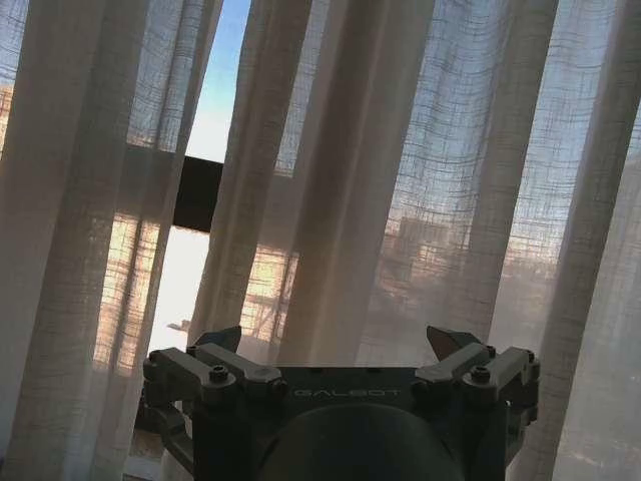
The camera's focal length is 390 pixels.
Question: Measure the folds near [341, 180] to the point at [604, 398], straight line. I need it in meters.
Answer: 2.760 m.

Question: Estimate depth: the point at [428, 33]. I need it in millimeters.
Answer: 3475 mm.

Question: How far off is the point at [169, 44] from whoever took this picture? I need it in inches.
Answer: 142.2 in.

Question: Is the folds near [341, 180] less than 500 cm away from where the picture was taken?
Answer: Yep.

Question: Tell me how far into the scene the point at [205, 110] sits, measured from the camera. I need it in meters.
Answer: 3.798 m.

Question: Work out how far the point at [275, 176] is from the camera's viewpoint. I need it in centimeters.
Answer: 346.2 cm.

